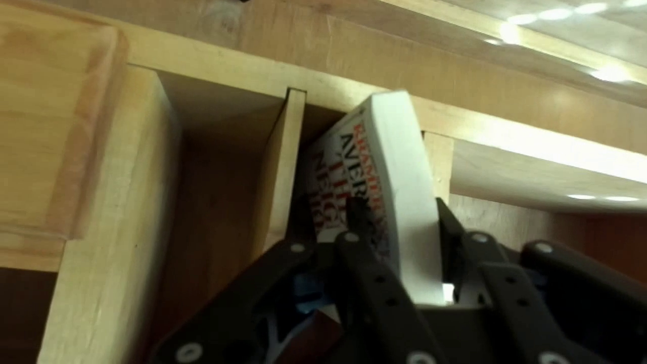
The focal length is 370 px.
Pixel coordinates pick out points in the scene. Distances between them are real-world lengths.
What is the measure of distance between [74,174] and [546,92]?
431 mm

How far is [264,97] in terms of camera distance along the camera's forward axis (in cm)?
17.6

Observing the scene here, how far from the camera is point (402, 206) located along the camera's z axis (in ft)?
0.45

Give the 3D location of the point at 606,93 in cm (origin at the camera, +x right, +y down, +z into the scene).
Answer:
(30.8, -9.9, 40.8)

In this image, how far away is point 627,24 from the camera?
323 millimetres

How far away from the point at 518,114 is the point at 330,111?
28.8cm

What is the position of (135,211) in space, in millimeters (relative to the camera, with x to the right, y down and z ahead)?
(-85, 12, 165)

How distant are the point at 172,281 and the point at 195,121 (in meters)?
0.13

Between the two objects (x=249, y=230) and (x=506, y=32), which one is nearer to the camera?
(x=249, y=230)

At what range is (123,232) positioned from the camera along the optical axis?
0.15m

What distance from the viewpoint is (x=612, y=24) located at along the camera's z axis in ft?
1.07

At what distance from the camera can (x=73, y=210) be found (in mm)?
130

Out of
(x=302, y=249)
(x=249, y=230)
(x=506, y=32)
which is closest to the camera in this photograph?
(x=302, y=249)

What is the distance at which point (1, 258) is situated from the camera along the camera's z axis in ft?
0.45

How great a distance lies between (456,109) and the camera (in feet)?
0.65

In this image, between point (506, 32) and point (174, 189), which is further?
point (506, 32)

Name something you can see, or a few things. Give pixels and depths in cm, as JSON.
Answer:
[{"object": "shelf", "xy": [286, 169], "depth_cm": 16.9}, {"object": "book", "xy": [404, 167], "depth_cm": 14.0}]

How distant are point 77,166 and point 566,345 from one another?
0.15m
